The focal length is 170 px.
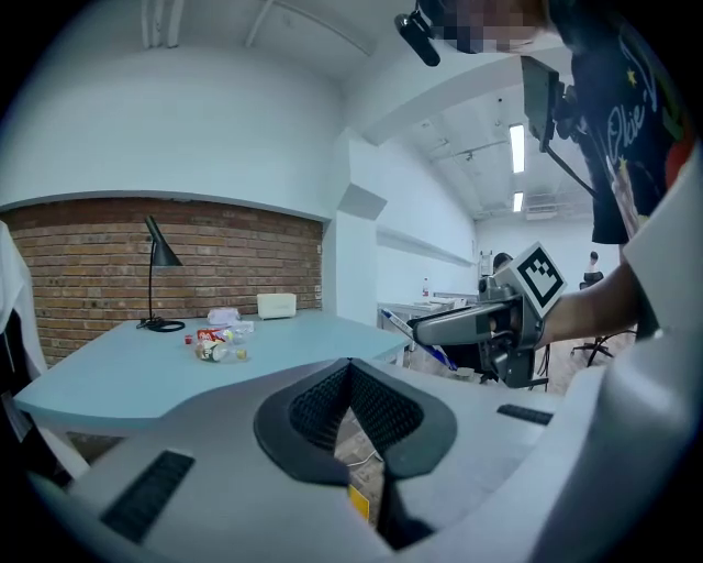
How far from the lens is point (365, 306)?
1.261 meters

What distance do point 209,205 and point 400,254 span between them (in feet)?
6.060

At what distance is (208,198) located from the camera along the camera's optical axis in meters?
0.677

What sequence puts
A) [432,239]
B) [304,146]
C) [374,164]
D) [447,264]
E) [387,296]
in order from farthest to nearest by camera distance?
[447,264]
[432,239]
[387,296]
[374,164]
[304,146]

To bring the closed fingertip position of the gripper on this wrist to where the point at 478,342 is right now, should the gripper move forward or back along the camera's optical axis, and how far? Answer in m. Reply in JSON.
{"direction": "forward", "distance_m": 0.033}

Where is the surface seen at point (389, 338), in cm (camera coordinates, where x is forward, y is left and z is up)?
(59.8, -15.3, -23.1)

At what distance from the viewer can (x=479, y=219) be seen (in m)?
4.423

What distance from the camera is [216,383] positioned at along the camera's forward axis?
261 mm

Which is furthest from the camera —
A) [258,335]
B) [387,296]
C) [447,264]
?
[447,264]

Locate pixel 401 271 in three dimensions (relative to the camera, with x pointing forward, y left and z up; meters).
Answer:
(1.933, -0.628, 0.075)

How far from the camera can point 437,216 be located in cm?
244.0

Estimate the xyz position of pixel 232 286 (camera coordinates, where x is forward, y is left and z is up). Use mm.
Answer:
(850, 680, -54)

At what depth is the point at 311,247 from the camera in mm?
1191

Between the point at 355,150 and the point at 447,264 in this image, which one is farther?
the point at 447,264

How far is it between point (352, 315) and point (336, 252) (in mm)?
460

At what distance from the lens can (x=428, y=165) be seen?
7.861 ft

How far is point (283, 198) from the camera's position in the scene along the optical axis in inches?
36.22

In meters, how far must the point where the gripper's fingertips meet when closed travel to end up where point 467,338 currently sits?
0.121

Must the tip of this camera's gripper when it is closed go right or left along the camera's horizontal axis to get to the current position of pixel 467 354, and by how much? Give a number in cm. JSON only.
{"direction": "right", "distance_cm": 15.1}

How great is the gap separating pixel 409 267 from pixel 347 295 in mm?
1212

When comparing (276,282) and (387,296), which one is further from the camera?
(387,296)

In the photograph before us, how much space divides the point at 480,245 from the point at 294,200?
5783 millimetres

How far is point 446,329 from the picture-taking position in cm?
15.4

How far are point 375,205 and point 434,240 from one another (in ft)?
4.982

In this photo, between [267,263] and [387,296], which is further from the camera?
[387,296]

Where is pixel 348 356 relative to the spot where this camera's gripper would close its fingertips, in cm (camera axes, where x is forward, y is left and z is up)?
(33.7, 0.9, -17.5)

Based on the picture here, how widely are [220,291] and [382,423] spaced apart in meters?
1.054
